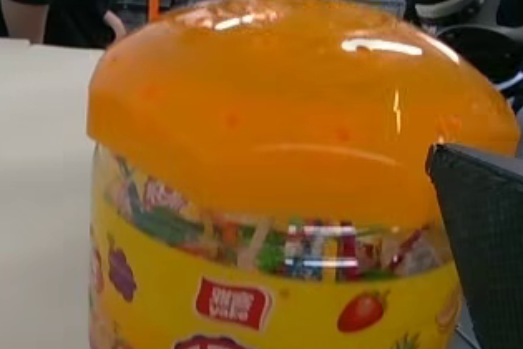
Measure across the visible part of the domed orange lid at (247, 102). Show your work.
Real size ≈ 12.1 cm
Opposite edges: (89, 90), (515, 124)
Apparent size = √((515 − 89)² + (124 − 90)²) = 427 px
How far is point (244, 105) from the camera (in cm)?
16.9
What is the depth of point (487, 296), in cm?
8.4
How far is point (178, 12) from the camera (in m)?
0.23
